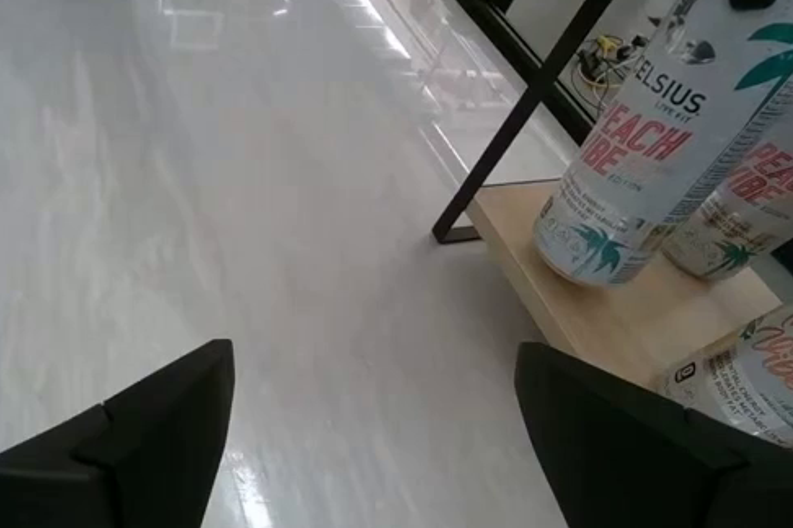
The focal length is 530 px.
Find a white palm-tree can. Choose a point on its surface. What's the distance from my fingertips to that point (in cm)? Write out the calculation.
Where the fingertips would meet: pixel (379, 362), depth ~ 10.9 cm
White palm-tree can: pixel (731, 64), depth ~ 19.9 cm
Ahead = object depth - fingertip depth = 19.9 - 10.9 = 9.0 cm
Right of the fingertips ~ 14.3 cm
Down from the fingertips ~ -9.8 cm
Total distance = sqrt(ahead**2 + right**2 + down**2) = sqrt(9.0**2 + 14.3**2 + (-9.8)**2) = 19.5 cm
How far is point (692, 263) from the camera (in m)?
0.325
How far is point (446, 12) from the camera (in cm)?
57.8
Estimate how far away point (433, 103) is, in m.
0.454
